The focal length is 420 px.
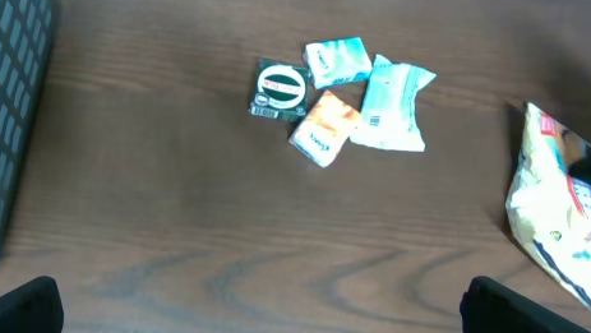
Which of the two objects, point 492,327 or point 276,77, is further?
point 276,77

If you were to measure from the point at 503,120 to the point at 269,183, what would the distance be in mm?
323

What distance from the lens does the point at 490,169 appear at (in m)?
0.532

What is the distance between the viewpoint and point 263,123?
0.485m

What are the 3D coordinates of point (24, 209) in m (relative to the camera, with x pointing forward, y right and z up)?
(0.396, -0.274, -0.044)

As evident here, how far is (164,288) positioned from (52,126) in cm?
21.4

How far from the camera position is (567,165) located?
1.644 ft

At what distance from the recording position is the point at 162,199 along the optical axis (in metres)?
0.431

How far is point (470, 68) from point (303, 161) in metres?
0.278

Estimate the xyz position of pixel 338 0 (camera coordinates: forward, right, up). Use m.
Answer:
(0.566, 0.058, 0.227)

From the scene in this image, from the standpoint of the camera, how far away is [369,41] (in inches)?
21.86

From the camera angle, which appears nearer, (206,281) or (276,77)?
(206,281)

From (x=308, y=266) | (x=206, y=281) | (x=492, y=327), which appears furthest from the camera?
(x=308, y=266)

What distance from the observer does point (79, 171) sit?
42.0 cm

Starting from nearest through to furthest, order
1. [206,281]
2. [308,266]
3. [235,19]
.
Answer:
[206,281], [308,266], [235,19]

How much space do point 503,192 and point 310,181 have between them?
0.789 ft

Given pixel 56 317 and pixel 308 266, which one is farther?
pixel 308 266

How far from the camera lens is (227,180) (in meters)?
0.454

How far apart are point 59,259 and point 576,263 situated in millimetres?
547

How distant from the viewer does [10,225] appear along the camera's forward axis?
1.278 feet

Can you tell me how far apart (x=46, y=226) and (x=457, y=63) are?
539 millimetres

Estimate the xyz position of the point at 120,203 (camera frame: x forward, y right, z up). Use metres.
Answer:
(0.420, -0.183, -0.039)

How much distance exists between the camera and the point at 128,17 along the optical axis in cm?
48.9
